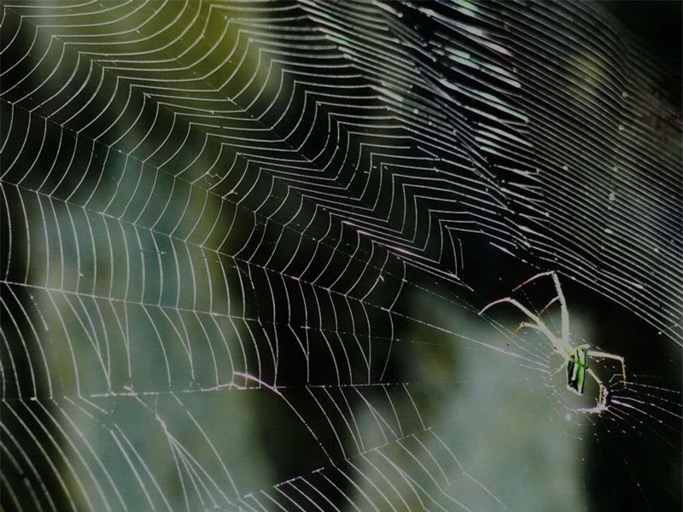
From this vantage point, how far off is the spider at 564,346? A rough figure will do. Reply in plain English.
In camera coordinates, the spider at 564,346 has a depth of 150 millimeters.
